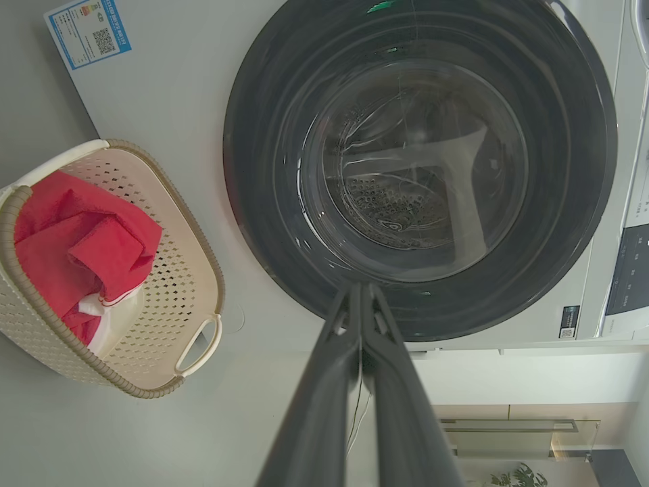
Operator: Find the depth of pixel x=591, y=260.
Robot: About 39.7 centimeters.
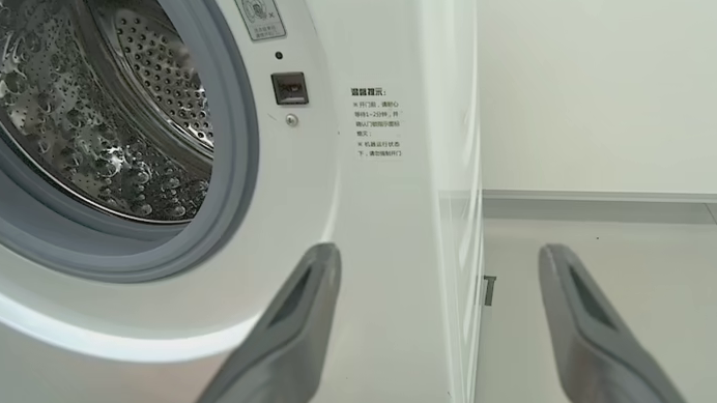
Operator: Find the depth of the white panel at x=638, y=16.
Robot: About 76.3 centimeters.
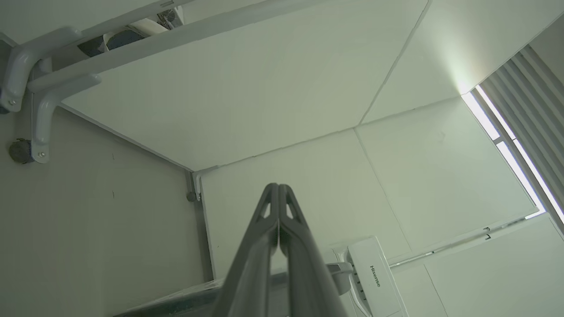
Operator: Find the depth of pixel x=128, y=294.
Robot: About 65.9 centimeters.
